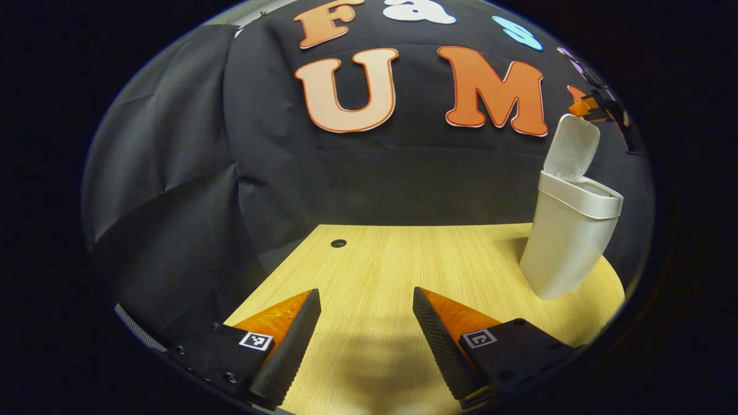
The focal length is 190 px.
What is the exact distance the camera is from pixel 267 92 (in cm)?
42.5

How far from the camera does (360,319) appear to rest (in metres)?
0.31

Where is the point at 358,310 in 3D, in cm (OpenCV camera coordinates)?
(-2.1, 23.7, 33.6)

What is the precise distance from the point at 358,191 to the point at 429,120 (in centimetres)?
32.7

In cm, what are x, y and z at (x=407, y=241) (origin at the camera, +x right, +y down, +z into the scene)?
(11.8, 12.0, 57.0)

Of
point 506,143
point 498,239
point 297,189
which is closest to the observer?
point 506,143

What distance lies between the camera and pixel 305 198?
64.4cm

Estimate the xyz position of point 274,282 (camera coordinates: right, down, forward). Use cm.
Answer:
(-24.8, 22.4, 42.1)

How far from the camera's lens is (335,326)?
0.29 m

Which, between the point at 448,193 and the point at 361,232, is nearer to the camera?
the point at 448,193

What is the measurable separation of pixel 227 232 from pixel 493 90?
924 mm

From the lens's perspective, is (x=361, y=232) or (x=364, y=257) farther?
(x=361, y=232)

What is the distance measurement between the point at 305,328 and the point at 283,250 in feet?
2.22

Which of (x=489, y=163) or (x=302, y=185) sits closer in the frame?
(x=489, y=163)

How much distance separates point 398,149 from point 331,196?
0.919 feet

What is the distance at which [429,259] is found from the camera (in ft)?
1.57

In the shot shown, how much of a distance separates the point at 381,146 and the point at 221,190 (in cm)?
49.4

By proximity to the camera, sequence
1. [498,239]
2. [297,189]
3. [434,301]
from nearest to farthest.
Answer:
[434,301] < [498,239] < [297,189]

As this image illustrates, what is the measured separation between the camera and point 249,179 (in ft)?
1.69

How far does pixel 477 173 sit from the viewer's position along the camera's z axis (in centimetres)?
49.4

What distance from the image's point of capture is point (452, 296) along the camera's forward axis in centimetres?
33.9

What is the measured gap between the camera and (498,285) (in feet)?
1.09

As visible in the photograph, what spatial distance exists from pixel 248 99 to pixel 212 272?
60.8 cm
